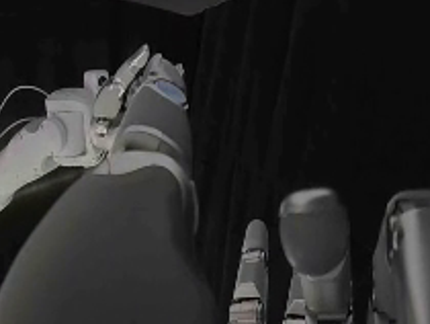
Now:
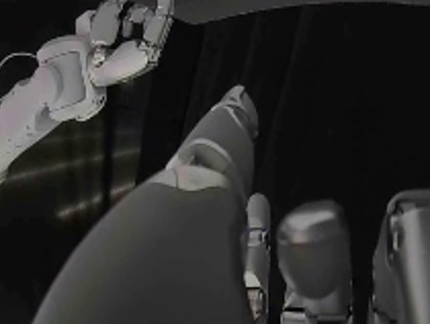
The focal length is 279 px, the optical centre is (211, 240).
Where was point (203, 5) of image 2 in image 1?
out of view
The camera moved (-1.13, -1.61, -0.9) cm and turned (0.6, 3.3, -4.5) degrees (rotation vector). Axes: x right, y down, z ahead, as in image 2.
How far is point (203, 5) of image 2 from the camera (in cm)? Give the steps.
Same point in image 1: out of view, so can't triangulate
Depth by eye ≈ 52.6 cm
